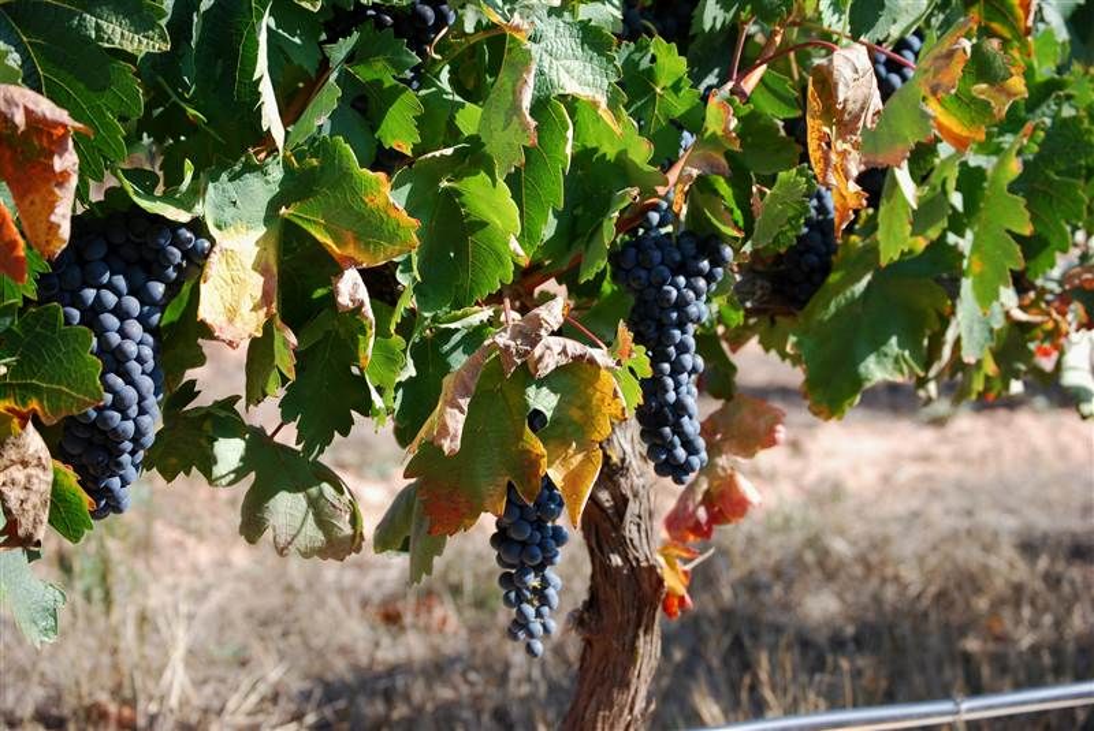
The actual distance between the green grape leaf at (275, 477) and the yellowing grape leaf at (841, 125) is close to 0.384m.
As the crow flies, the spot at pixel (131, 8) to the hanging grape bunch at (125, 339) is 0.174m.
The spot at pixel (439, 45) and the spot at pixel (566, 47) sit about 0.081m from each other.
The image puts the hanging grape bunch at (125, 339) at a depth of 1.094m.
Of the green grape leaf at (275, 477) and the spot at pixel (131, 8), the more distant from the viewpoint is the green grape leaf at (275, 477).
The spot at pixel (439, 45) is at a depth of 1.175m.
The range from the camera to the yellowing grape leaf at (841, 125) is 1.187m.
